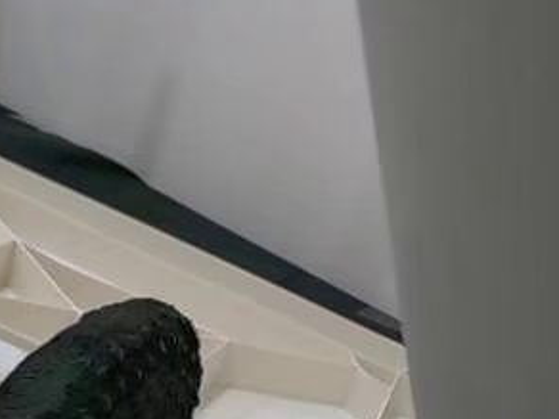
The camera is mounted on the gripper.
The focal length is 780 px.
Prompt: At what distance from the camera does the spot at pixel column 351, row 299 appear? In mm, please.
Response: ~748 mm

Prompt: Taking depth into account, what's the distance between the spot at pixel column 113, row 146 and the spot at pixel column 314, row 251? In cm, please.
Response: ~25.0 cm

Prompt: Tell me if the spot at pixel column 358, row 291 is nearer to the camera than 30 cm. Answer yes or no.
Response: no

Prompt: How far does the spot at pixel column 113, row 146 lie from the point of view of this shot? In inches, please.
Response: ~34.0 in

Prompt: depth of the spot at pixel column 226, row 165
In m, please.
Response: ~0.810 m

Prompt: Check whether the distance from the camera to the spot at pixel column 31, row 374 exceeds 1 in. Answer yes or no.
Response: yes

